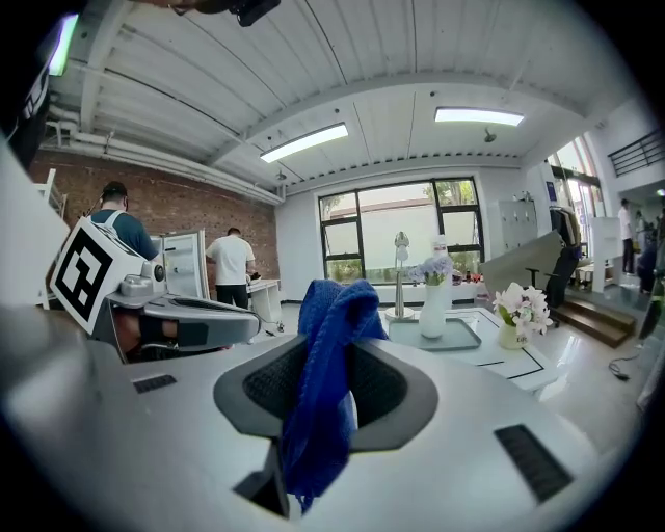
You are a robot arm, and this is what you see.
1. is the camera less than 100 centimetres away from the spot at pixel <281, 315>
no
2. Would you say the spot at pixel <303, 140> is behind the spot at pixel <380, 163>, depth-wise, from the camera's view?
no
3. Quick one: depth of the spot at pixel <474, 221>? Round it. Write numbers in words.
two hundred fifty-six centimetres
